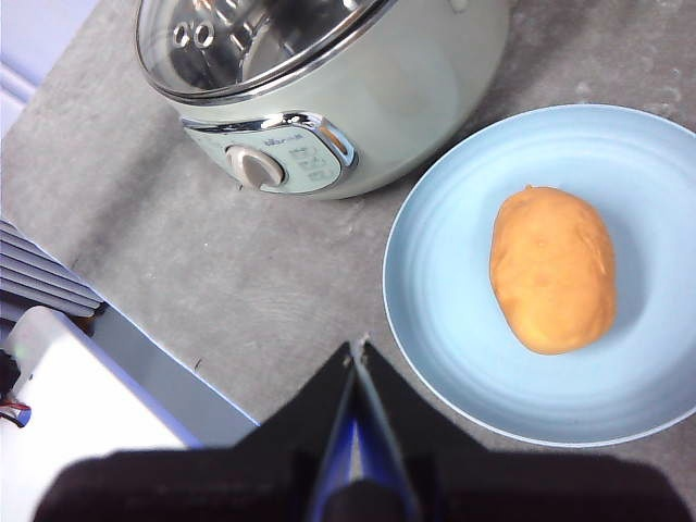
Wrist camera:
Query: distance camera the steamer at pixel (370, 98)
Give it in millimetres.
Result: I'd say 280 mm.
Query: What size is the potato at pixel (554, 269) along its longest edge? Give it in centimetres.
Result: Looks like 8.8 cm.
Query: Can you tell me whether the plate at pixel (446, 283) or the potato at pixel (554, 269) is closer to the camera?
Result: The potato, I think.
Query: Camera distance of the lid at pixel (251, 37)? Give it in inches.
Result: Depth: 16.0 in.
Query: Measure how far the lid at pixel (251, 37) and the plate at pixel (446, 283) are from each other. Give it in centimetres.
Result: About 26.1 cm apart.
